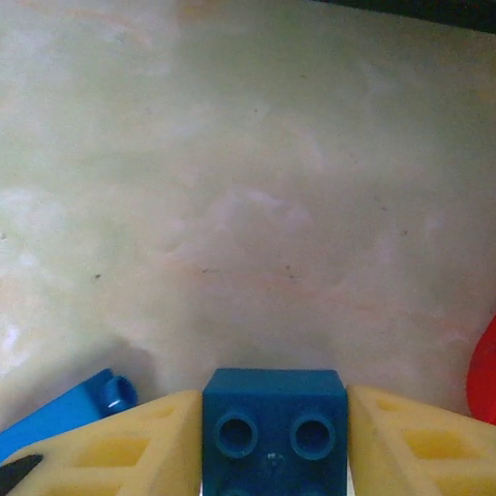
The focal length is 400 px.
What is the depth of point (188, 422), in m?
0.08
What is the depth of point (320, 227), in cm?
10.7
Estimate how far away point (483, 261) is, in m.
0.10
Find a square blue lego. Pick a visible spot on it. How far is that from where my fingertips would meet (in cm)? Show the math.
Where the fingertips would meet: at (275, 406), depth: about 9.3 cm
Square blue lego: at (275, 424), depth: about 8.5 cm
Ahead = object depth - fingertip depth = 8.5 - 9.3 = -0.8 cm
Right of the fingertips: about 0.0 cm
Down from the fingertips: about 0.1 cm
Straight-line distance = sqrt(ahead^2 + right^2 + down^2) = sqrt((-0.8)^2 + 0.0^2 + 0.1^2) = 0.8 cm
